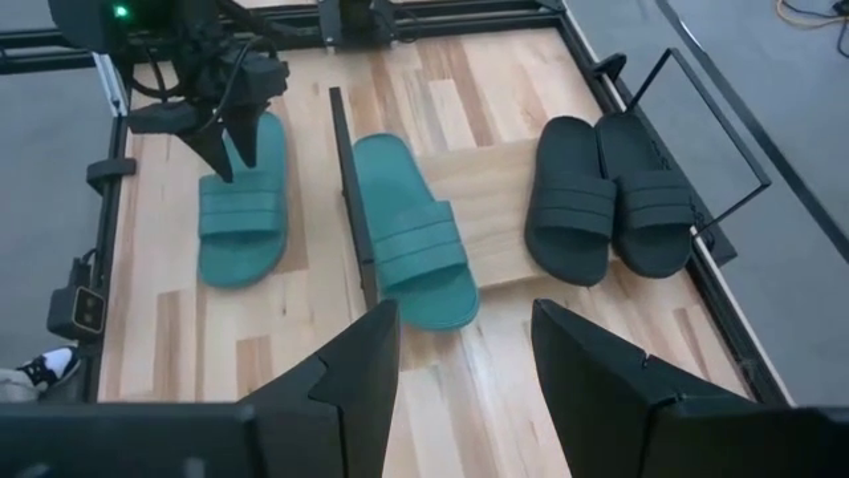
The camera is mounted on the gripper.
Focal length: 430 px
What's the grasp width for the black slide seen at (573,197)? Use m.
0.094
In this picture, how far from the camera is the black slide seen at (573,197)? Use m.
0.498
